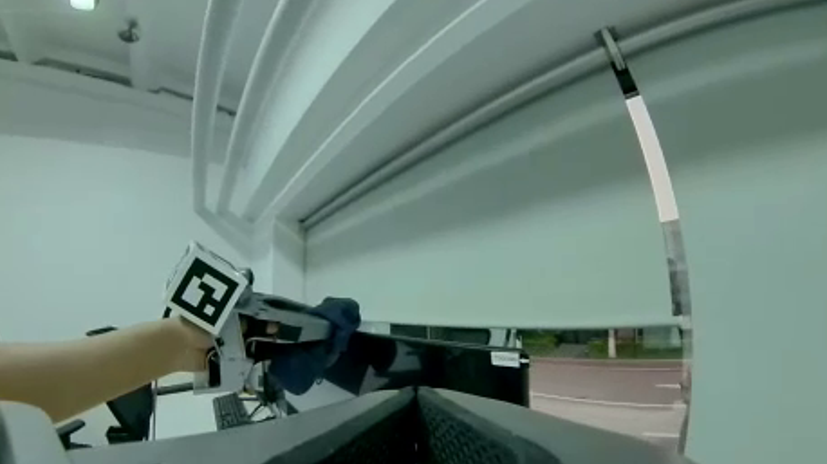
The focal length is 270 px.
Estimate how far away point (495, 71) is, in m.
0.600
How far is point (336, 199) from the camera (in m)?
1.358
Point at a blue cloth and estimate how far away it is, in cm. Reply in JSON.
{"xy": [298, 367], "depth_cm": 30.6}
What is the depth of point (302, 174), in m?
1.271
